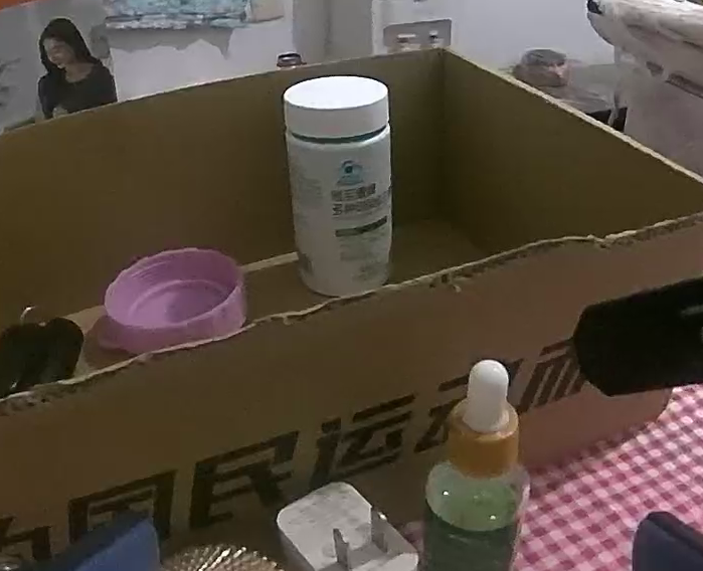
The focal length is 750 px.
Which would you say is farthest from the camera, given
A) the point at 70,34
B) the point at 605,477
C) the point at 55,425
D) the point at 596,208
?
the point at 70,34

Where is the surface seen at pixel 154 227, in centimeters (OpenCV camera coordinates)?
(-10.8, -3.2, 40.1)

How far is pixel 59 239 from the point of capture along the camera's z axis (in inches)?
14.96

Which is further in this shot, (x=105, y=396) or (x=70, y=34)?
(x=70, y=34)

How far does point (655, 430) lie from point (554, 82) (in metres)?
2.01

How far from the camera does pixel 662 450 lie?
298 millimetres

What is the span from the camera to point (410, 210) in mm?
464

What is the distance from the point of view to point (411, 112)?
0.43 meters

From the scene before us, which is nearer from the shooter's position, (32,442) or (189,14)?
(32,442)

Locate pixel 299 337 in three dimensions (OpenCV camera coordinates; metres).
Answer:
(-0.014, 0.014, 0.204)

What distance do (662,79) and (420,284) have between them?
70.9 centimetres

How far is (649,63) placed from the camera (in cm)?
79.4

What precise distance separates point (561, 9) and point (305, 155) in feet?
6.99

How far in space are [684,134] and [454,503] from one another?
28.03 inches

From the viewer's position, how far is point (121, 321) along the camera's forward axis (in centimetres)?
35.4

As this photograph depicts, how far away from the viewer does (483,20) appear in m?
2.12

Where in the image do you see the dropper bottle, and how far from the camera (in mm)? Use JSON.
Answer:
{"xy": [476, 495], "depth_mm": 211}

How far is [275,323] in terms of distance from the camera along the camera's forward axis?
197 millimetres
